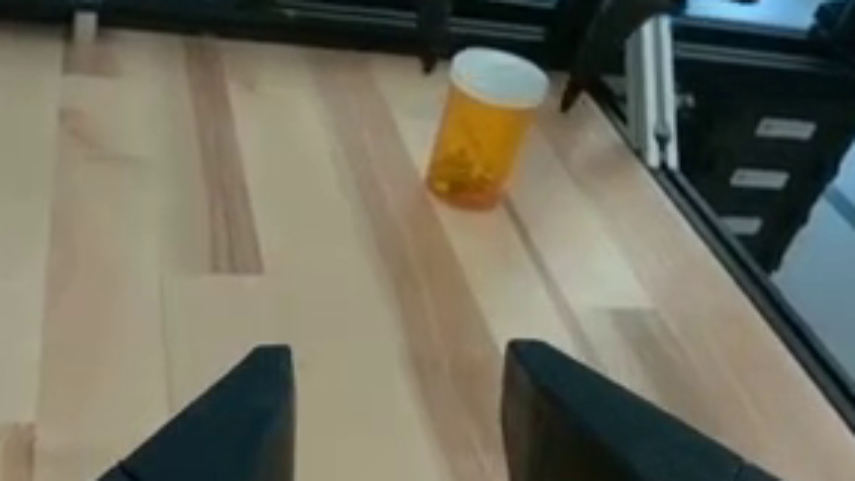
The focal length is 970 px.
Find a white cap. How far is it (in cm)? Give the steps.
Pixel: (494, 75)
Opposite edges: (451, 63), (544, 94)
Span in the image = sqrt((544 - 451)^2 + (94 - 63)^2) = 98 px
True span: about 4.5 cm
Depth = focal length * true span / span in the image = 970 * 4.5 / 98 = 44.5 cm
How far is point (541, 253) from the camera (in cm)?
45.0
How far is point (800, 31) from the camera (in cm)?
70.8
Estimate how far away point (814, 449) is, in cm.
37.5
